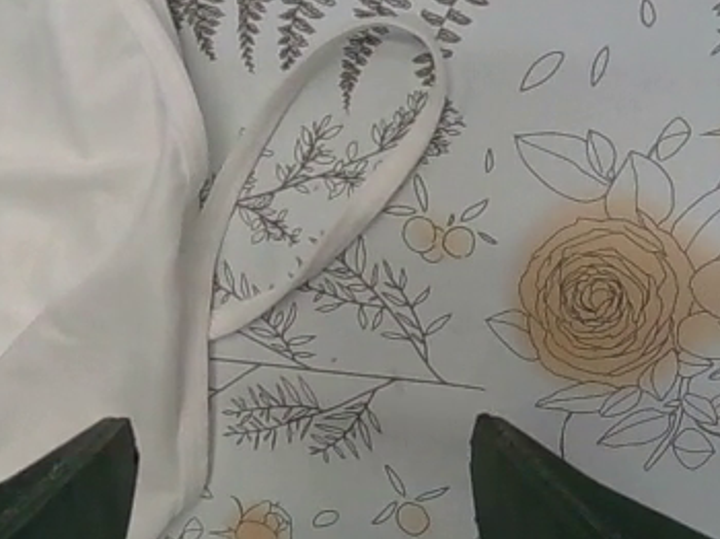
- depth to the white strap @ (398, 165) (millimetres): 213
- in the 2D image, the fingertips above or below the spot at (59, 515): above
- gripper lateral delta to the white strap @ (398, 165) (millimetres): right 24
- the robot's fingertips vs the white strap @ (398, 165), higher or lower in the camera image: lower
